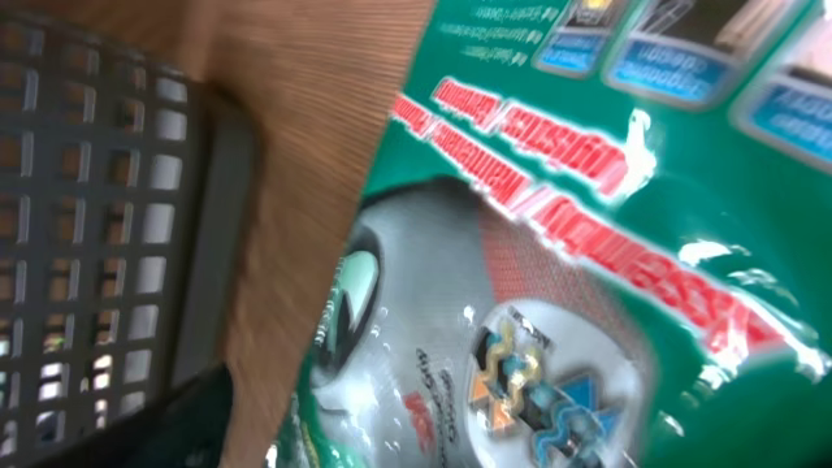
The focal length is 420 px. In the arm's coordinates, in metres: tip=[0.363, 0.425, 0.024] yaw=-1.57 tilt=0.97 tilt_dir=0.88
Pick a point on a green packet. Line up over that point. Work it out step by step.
Green packet: pixel (536, 274)
Spot straight below the gripper: (411, 387)
Error right in the image ≈ 0.035 m
Error up in the image ≈ 0.025 m
Image right, in the arm's axes = (cos(yaw), sin(yaw)) = (cos(-1.57), sin(-1.57)) = (0.001, -1.000)
Image up, in the arm's axes = (-sin(yaw), cos(yaw)) = (1.000, 0.001)
Move = error right × image right + error up × image up = 0.035 × (0.001, -1.000) + 0.025 × (1.000, 0.001) = (0.025, -0.035) m
Goal = tip + move = (0.363, 0.425) + (0.025, -0.035) = (0.388, 0.390) m
Distance to move = √(0.025² + (-0.035)²) = 0.043 m
Lined up before moving (within 0.02 m)? 0.043 ≥ 0.02, so no
